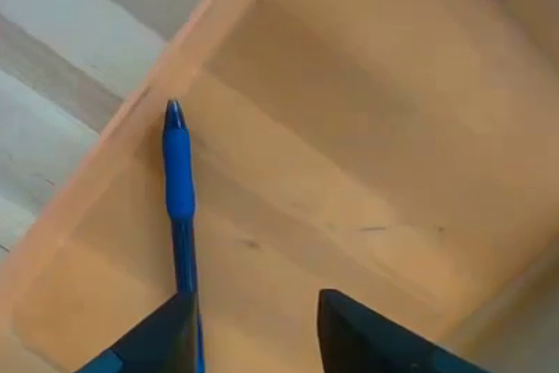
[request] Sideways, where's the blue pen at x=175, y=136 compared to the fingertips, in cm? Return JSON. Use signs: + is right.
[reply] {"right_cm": -2.8}
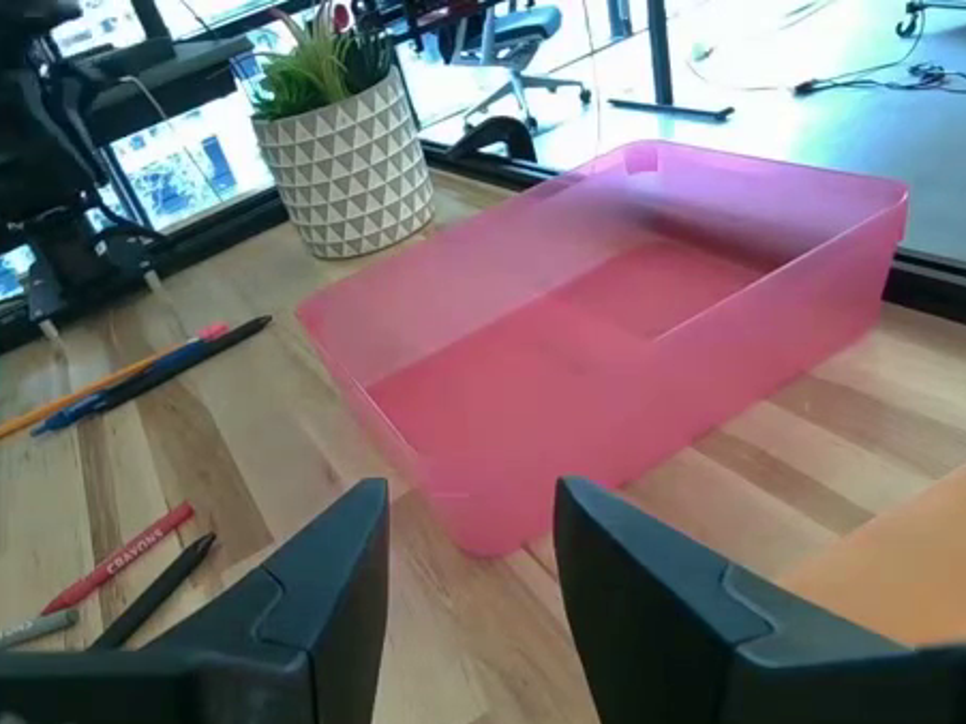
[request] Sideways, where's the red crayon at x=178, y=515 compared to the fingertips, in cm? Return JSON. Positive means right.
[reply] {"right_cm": -14.1}
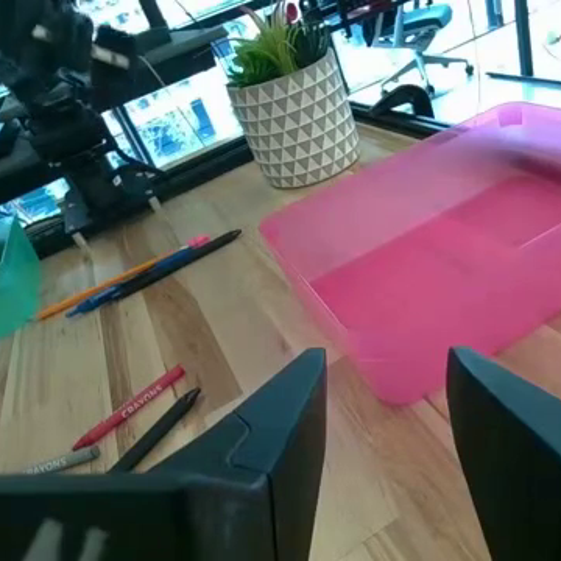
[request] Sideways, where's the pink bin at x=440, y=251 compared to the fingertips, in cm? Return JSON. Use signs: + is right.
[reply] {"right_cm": 6.6}
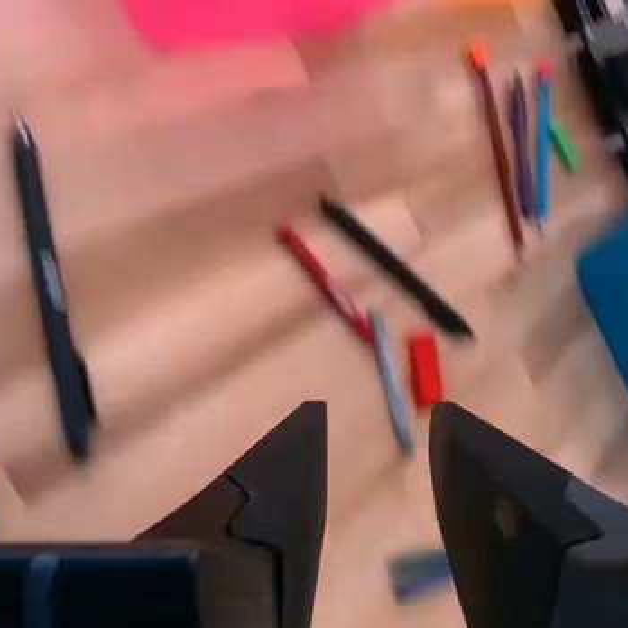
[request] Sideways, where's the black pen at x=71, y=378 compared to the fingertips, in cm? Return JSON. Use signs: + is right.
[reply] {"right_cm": -11.7}
